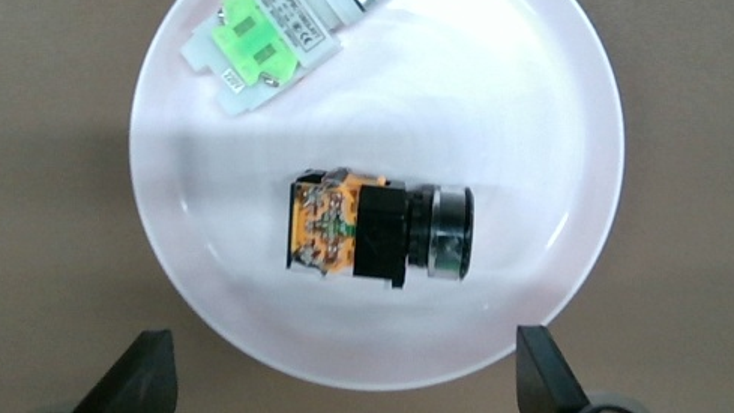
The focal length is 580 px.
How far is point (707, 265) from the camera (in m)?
0.237
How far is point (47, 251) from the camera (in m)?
0.241
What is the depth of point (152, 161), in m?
0.224
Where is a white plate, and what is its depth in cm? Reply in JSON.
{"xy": [475, 83], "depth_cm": 22.8}
